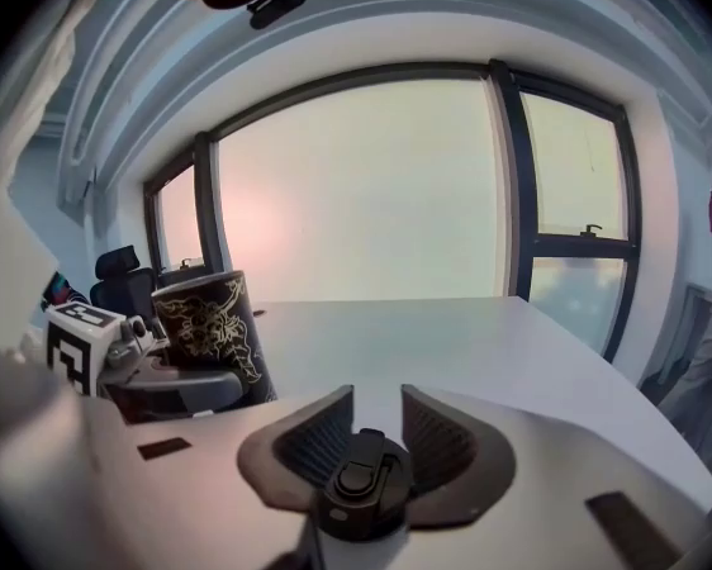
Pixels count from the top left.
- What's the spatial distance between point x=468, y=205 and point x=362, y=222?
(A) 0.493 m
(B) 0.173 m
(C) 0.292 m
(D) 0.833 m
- A
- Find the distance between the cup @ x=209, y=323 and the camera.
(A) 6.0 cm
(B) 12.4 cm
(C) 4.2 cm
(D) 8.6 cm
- B
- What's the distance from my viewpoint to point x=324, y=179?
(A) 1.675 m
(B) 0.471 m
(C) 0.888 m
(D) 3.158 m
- C
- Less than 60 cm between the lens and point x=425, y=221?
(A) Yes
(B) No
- B
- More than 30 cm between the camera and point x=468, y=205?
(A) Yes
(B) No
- A
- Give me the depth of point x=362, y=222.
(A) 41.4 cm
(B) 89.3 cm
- B
